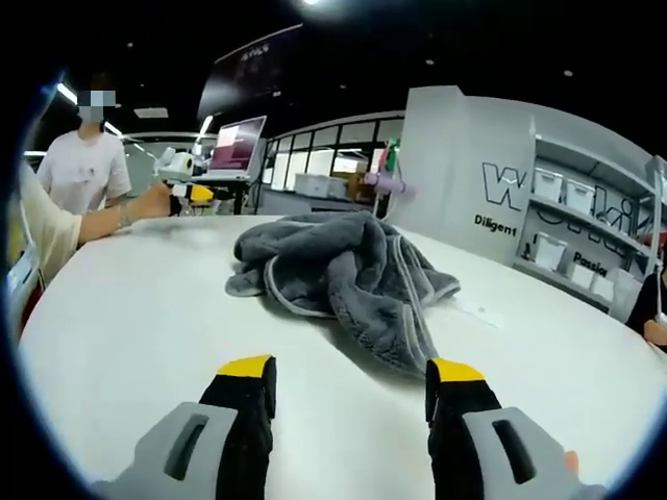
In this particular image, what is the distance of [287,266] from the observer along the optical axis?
0.233 meters

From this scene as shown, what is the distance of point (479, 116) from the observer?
73.79 inches

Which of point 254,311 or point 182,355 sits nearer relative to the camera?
point 182,355

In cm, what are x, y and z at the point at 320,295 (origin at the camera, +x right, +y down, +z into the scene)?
(-2.6, 3.7, 22.3)

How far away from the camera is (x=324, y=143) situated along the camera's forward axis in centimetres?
470.7

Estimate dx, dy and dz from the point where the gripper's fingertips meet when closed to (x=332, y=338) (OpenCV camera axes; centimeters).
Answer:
(-2.3, 1.5, 6.1)

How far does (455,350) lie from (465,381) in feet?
0.438

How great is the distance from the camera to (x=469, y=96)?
188.9 centimetres

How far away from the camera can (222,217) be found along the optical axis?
23.87 inches

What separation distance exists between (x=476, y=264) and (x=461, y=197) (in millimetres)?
1984

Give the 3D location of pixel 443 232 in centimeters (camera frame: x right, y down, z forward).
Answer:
(115.6, -31.7, 242.4)

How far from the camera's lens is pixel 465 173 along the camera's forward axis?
215.0cm

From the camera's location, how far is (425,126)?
2.289 metres

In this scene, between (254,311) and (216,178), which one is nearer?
(254,311)

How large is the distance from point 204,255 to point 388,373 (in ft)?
1.032

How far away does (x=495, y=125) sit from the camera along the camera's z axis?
5.823 feet

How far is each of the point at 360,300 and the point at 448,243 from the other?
2.511 metres

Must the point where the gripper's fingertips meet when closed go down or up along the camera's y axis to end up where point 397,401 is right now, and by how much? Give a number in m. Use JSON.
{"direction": "down", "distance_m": 0.043}

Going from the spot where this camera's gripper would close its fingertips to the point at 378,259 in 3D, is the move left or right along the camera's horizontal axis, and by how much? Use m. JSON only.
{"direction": "right", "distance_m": 0.025}

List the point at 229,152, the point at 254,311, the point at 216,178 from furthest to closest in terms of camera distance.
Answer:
1. the point at 229,152
2. the point at 216,178
3. the point at 254,311

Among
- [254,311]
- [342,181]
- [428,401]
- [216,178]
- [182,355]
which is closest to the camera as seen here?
[428,401]

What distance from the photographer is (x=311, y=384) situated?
0.435 ft

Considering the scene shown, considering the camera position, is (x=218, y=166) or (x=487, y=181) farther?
(x=487, y=181)

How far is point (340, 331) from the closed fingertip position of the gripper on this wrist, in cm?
7.5

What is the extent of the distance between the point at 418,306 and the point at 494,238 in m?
2.414

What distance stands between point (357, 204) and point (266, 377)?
2.613m

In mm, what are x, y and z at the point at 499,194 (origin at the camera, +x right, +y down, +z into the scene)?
(1697, -721, 1925)
